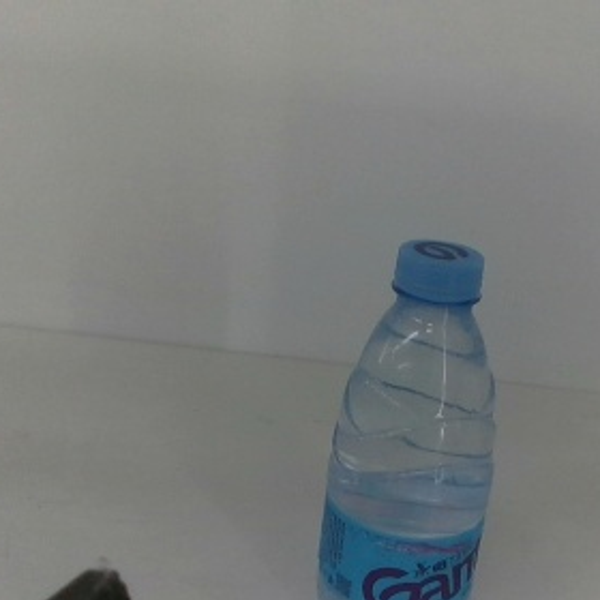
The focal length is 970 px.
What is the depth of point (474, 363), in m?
0.355
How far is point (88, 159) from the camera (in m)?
0.592
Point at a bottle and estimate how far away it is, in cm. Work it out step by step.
Pixel: (408, 493)
Endpoints: (335, 436), (492, 460)
Apparent size = √((492 - 335)² + (460 - 436)²) = 159 px
True size ≈ 6.2 cm
Distance = focal length × true size / apparent size = 970 × 6.2 / 159 = 37.8 cm
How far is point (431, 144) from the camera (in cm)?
58.5
